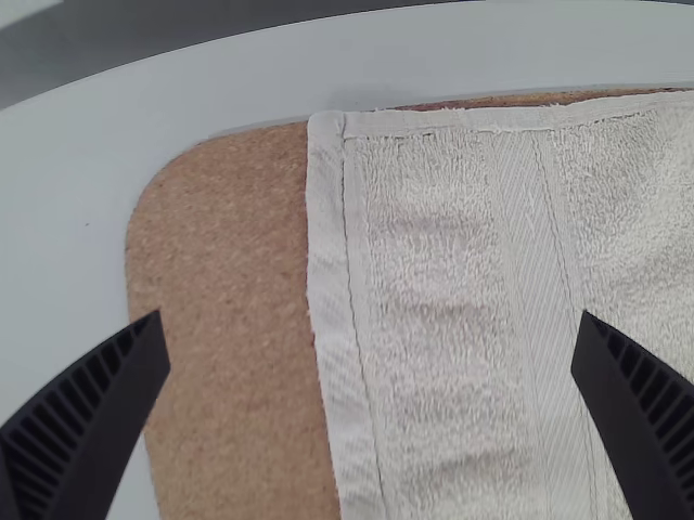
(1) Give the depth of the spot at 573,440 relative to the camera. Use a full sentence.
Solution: In camera coordinates, the spot at 573,440 has a depth of 7.1 in.
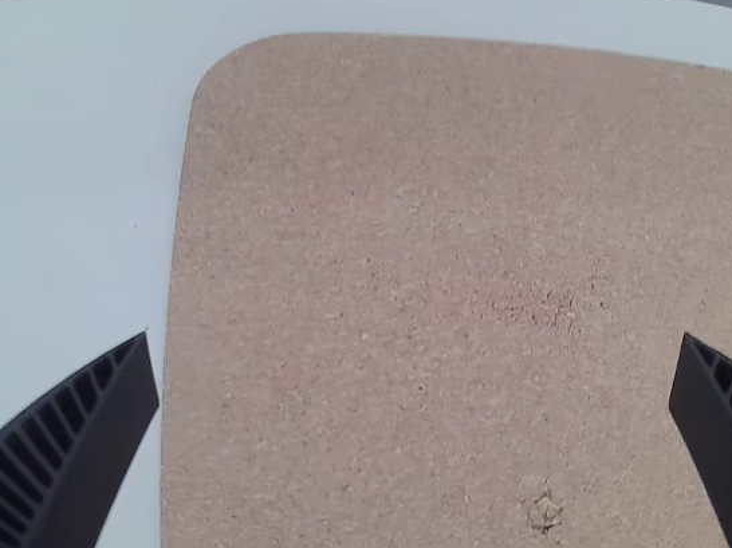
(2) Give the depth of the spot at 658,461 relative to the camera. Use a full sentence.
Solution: In camera coordinates, the spot at 658,461 has a depth of 8.9 in.
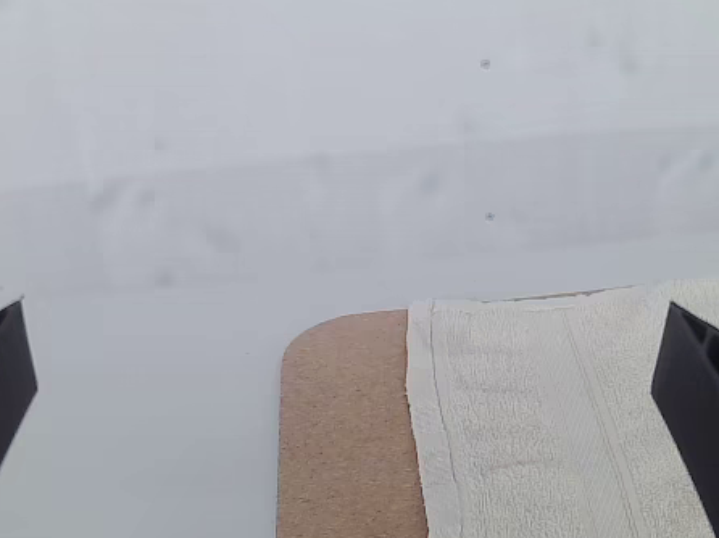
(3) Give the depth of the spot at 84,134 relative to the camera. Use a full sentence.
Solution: In camera coordinates, the spot at 84,134 has a depth of 29.2 in.
